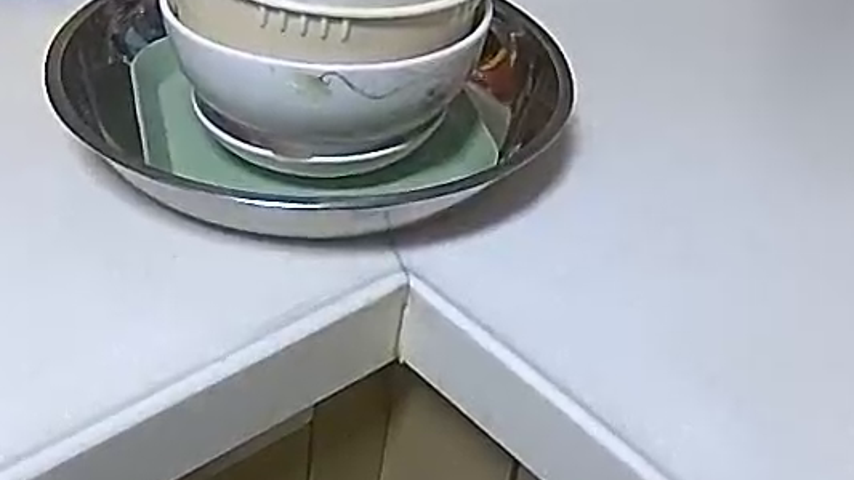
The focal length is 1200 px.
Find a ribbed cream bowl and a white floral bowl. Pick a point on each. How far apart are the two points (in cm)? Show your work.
Ribbed cream bowl: at (329, 10), depth ≈ 38.3 cm
White floral bowl: at (321, 92), depth ≈ 40.4 cm
Offset in the image plane ≈ 2.3 cm
Depth offset = 40.4 - 38.3 = 2.1 cm
Straight-line distance = √(offset in the image plane² + depth offset²) = √(2.3² + 2.1²) = 3.1 cm
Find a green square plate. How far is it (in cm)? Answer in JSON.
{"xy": [161, 130], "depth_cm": 47.6}
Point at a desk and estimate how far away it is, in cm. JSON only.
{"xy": [684, 244], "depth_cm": 46.0}
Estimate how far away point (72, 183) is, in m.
0.48
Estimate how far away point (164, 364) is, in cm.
41.0
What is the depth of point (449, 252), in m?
0.45
